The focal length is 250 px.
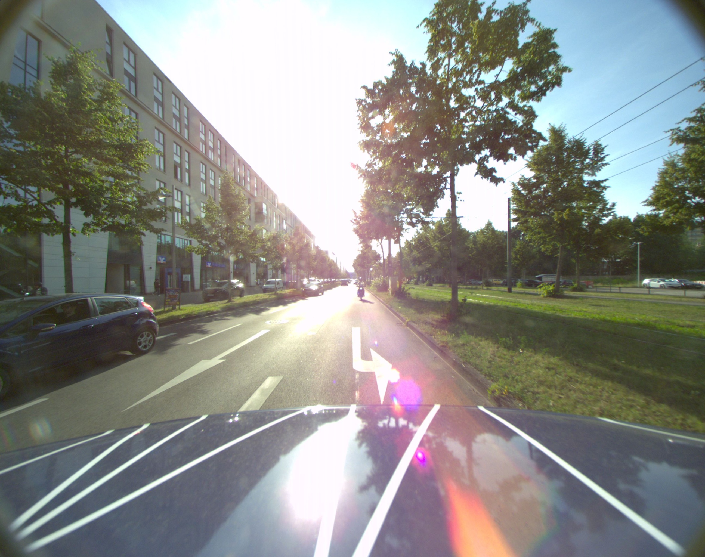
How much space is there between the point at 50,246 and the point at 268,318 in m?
19.2

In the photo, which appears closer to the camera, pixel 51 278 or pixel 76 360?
pixel 76 360

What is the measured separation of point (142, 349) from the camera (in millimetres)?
5635

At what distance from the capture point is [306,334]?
7760 millimetres

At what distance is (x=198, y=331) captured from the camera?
29.7 feet

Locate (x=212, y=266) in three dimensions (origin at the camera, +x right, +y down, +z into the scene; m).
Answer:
(-21.49, -2.15, 37.49)

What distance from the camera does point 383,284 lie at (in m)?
26.8

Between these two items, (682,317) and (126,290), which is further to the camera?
(126,290)

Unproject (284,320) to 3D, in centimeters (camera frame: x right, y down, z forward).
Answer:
(-298, 166, 1056)

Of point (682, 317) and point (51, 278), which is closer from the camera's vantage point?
point (682, 317)

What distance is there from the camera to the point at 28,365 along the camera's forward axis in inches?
145

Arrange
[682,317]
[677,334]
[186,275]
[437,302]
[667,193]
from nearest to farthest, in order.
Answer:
[677,334] → [682,317] → [437,302] → [667,193] → [186,275]

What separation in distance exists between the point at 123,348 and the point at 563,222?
2066cm

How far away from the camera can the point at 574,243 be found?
28628 mm

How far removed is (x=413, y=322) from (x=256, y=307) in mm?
12223

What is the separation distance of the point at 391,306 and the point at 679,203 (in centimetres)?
2268

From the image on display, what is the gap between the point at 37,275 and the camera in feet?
62.4

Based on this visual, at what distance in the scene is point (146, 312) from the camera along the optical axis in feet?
19.5

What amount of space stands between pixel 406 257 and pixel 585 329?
5182 cm

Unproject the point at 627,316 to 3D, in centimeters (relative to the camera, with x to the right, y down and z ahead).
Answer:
(1074, 137, 972)

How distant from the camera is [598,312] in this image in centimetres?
1083

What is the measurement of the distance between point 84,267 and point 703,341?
1310 inches

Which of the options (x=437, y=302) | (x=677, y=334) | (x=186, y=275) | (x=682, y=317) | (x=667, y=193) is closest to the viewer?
(x=677, y=334)
